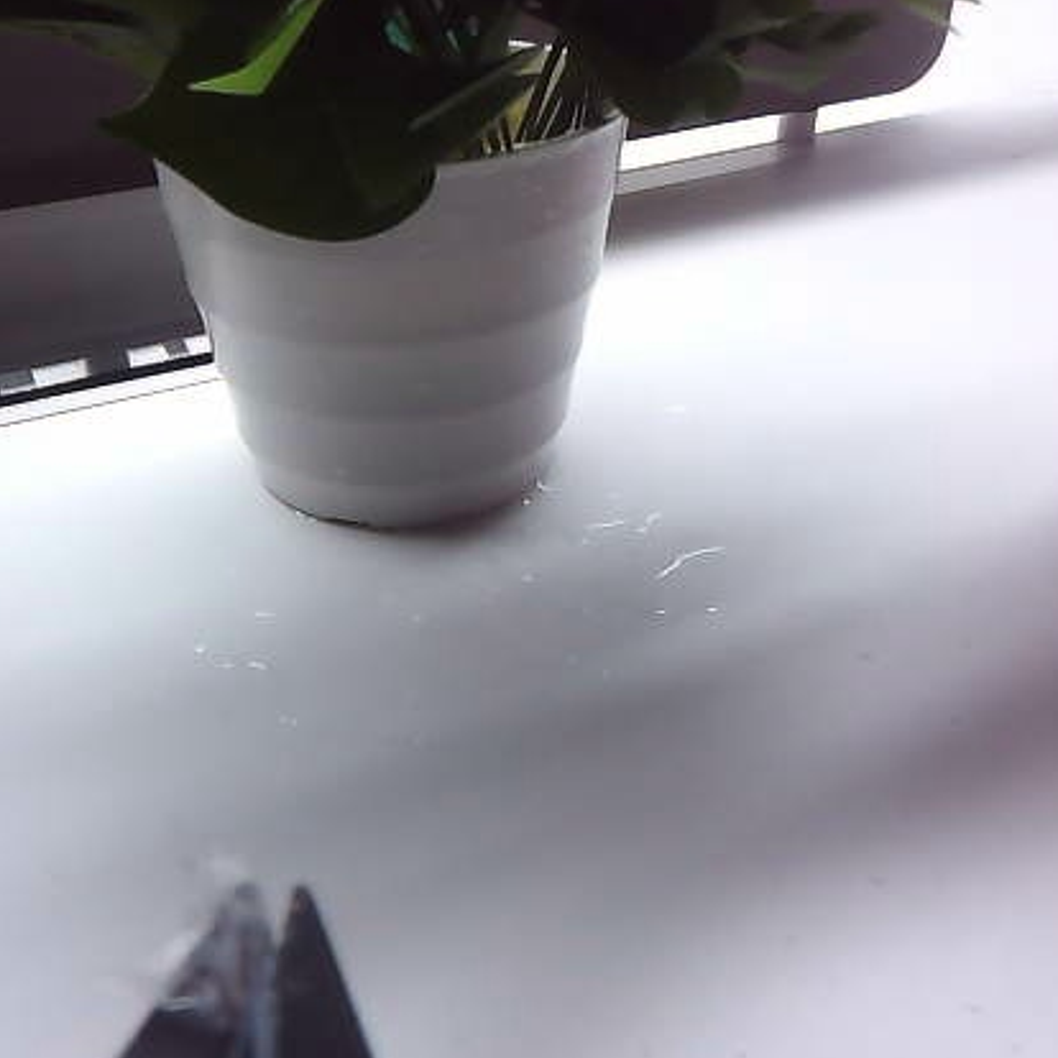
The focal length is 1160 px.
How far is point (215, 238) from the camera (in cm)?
34.3
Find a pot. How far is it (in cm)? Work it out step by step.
Pixel: (394, 364)
Edges: (215, 353), (584, 316)
Apparent size = sqrt((584 - 215)^2 + (353 - 316)^2) = 371 px
Actual size: about 11.9 cm
Depth = focal length * actual size / apparent size = 1160 * 11.9 / 371 = 37.2 cm
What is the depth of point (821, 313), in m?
0.519
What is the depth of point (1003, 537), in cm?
36.9
